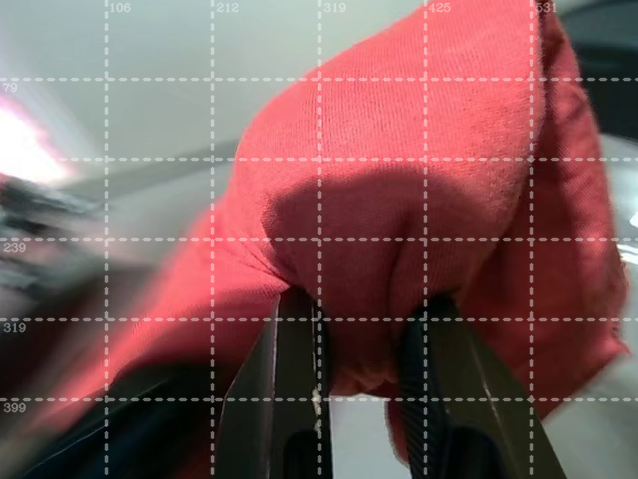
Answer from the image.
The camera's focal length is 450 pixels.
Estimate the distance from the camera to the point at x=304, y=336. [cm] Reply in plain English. The point at x=304, y=336 sits 8.3 centimeters from the camera.
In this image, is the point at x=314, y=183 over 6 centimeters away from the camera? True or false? true
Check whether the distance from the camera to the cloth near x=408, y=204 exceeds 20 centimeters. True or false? false
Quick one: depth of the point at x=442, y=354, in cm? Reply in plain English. From where the picture was taken, the point at x=442, y=354 is about 7.9 centimeters away.
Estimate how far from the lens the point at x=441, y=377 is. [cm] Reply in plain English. The scene depth at the point at x=441, y=377 is 7.5 centimeters.
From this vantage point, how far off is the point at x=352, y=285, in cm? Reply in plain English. The point at x=352, y=285 appears at a camera distance of 8.6 centimeters.
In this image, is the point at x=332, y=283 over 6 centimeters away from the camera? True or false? true
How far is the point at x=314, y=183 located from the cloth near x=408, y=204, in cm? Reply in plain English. The straight-line distance between the point at x=314, y=183 and the cloth near x=408, y=204 is 1.8 centimeters.
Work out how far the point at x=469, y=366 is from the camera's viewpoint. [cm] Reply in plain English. The point at x=469, y=366 appears at a camera distance of 7.7 centimeters.
